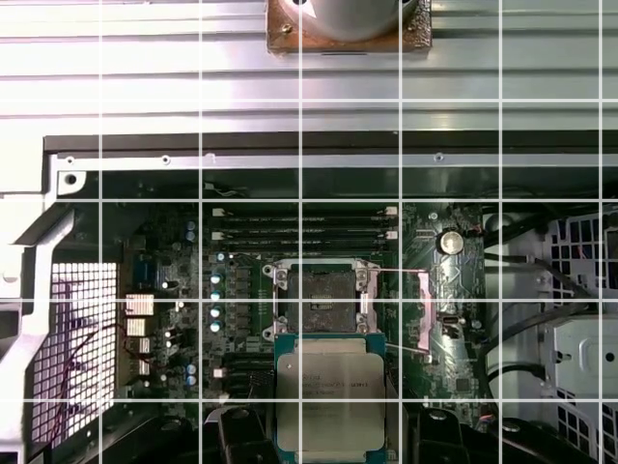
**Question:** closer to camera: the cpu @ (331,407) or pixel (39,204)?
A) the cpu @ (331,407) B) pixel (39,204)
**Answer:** A

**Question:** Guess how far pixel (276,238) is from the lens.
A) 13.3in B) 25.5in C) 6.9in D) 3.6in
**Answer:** A

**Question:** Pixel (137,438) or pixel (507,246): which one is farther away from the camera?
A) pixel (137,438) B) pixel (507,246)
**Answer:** B

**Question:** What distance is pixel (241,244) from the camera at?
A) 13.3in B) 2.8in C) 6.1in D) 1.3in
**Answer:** A

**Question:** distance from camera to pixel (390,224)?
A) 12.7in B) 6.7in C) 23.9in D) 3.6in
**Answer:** A

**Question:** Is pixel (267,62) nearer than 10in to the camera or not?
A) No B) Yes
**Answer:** A

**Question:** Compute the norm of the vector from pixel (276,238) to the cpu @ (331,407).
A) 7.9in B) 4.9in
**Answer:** A

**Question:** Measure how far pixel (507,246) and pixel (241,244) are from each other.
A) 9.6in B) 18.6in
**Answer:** A

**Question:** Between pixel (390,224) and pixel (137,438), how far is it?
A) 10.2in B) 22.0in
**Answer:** A

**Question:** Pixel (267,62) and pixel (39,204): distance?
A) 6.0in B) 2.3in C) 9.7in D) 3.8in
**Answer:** C

